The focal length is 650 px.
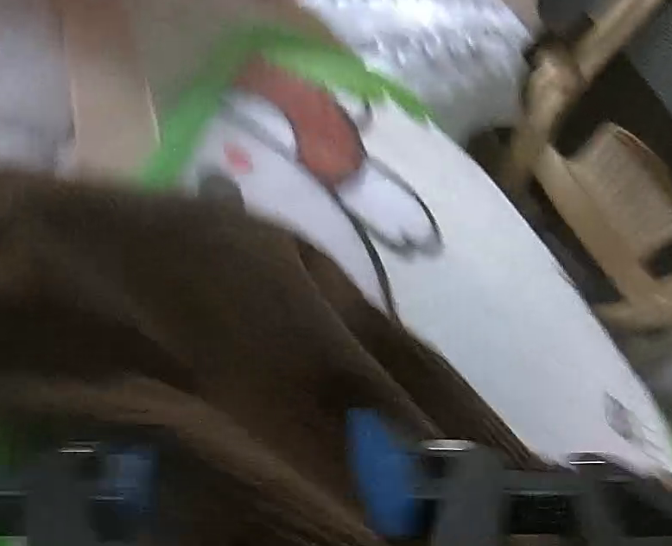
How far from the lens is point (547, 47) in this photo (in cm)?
97.5

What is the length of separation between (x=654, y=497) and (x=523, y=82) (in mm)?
1010

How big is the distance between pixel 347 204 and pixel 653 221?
833 mm

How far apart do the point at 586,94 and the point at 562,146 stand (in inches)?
3.71

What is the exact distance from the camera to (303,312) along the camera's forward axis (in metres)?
0.15

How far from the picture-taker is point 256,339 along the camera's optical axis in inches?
5.83

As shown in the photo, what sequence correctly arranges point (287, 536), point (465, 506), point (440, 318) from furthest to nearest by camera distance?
point (440, 318), point (287, 536), point (465, 506)

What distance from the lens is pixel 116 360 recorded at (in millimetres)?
135

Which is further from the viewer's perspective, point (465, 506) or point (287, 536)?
point (287, 536)

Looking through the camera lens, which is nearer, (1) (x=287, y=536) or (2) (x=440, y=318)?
(1) (x=287, y=536)

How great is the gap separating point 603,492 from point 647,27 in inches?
38.49

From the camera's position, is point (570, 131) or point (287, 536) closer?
point (287, 536)

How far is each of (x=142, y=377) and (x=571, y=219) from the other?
0.94 meters

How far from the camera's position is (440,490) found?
8.9 centimetres

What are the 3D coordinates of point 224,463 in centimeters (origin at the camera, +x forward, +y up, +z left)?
(12.5, -3.8, 2.2)

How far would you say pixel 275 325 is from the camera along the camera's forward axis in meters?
0.15

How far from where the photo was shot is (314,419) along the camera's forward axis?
0.14 m

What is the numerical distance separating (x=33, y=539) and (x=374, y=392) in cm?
9.3

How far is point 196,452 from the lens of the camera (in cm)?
12.5

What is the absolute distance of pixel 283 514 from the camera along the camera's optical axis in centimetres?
12.2

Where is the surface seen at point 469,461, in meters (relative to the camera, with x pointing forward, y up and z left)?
(0.097, -0.029, -0.021)

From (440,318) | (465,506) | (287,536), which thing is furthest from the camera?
(440,318)

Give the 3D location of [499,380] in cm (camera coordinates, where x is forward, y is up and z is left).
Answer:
(24.1, -4.1, -6.3)
